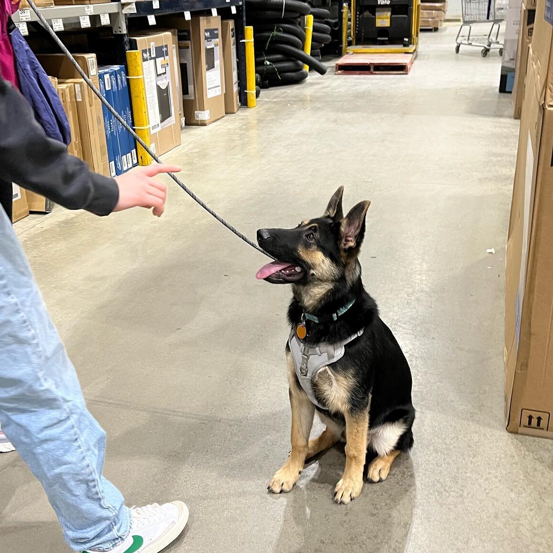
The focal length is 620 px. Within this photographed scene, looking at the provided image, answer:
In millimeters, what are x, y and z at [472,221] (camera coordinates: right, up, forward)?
(1071, 300, 3394)

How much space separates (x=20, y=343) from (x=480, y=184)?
3507mm

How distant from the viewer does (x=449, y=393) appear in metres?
2.03

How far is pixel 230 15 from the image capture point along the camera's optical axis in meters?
6.64

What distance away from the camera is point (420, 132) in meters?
5.31

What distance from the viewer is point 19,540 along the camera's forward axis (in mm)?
1493

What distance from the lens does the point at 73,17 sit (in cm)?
363

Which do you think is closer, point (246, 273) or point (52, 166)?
point (52, 166)

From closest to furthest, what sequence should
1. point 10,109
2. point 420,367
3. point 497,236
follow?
point 10,109 < point 420,367 < point 497,236

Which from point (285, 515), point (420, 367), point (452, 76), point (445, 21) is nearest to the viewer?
point (285, 515)

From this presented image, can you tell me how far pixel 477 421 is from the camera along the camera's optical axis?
190 centimetres

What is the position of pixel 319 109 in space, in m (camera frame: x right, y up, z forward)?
(0.44, 1.72, 6.36)

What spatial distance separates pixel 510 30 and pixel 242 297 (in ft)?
16.7

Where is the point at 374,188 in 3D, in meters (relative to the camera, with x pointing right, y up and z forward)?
(0.62, 0.56, 3.94)

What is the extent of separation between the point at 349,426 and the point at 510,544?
1.49 ft

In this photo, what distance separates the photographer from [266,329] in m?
2.43

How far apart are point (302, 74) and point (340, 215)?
21.9 ft

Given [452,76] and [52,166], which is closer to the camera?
[52,166]

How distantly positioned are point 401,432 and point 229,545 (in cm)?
54

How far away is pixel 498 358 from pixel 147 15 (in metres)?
3.60

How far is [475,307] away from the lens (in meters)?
2.54

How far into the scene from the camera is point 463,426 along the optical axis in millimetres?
1877
